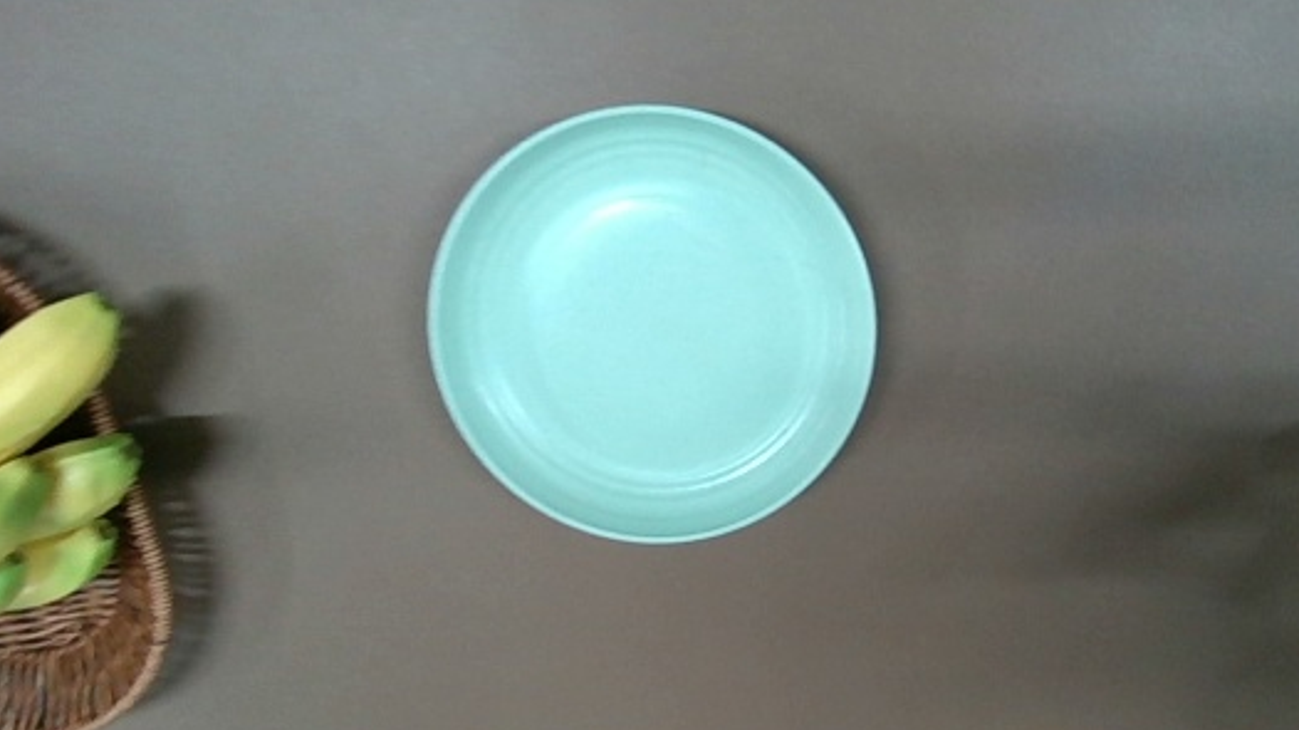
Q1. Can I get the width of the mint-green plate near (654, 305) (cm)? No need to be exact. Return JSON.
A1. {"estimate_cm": 20}

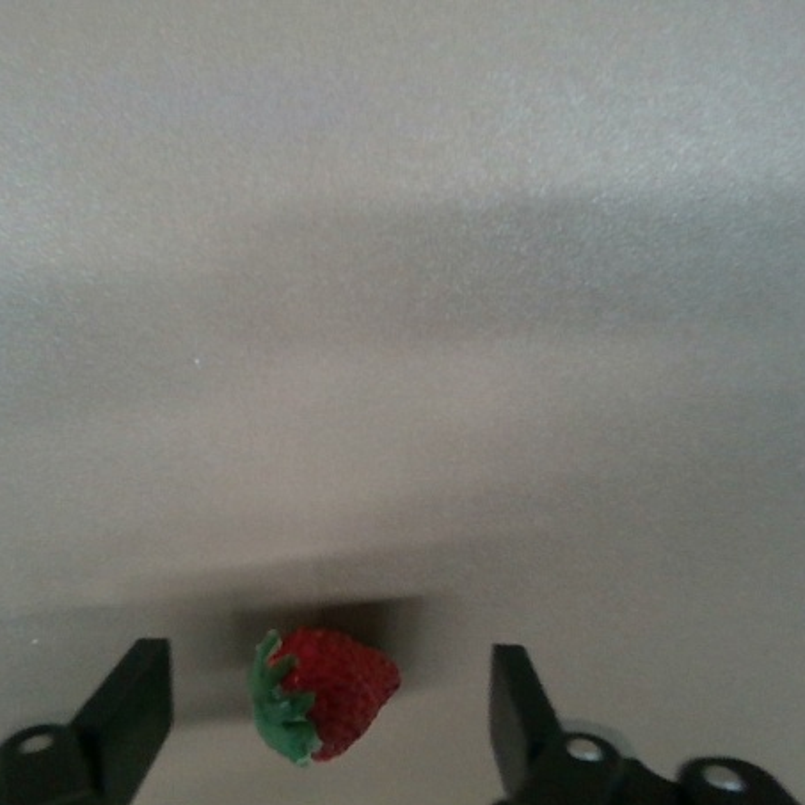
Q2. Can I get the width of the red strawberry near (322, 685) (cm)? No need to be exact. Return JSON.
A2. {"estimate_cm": 3}

